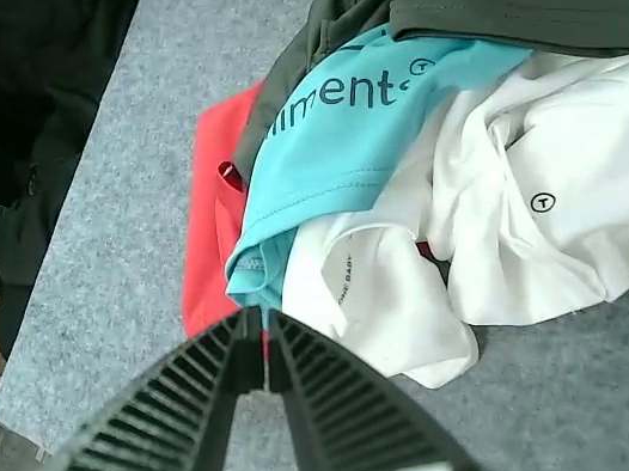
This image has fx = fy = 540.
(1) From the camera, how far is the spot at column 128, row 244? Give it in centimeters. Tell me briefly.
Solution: The camera is 40.6 centimeters from the spot at column 128, row 244.
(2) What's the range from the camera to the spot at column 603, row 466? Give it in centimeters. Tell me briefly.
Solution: Its depth is about 26.0 centimeters.
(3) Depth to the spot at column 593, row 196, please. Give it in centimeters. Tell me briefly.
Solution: About 25.1 centimeters from the camera.
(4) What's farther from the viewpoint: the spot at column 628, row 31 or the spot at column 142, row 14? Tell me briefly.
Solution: The spot at column 142, row 14 is more distant.
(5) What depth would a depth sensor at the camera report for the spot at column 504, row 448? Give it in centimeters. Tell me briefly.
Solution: The depth is 27.8 centimeters.
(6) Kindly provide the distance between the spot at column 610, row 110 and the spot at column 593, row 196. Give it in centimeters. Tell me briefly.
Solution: They're about 3.8 centimeters apart.
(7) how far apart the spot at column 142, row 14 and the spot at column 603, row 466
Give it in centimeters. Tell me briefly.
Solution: About 45.0 centimeters.
